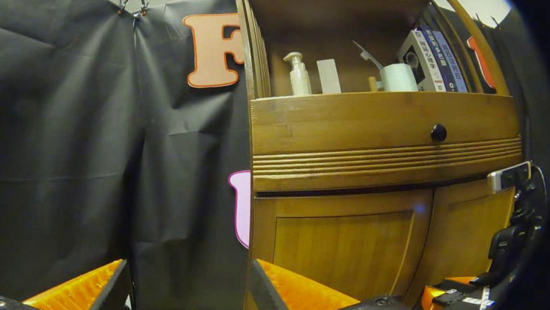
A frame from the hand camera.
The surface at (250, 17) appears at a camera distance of 49 cm.
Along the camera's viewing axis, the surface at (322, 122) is 33 cm out.
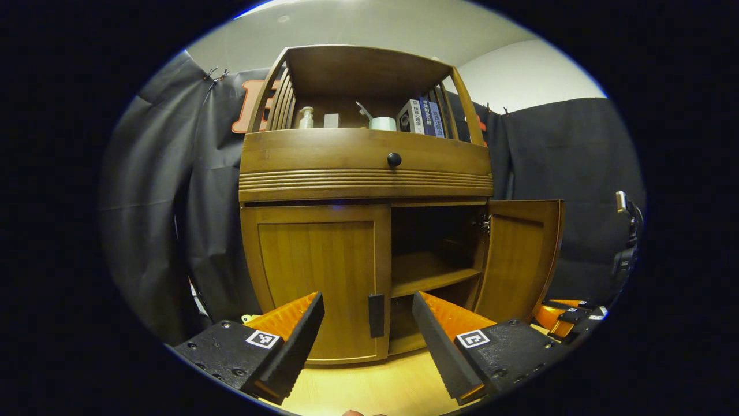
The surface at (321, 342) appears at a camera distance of 31 cm.
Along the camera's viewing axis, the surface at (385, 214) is 31 cm out.
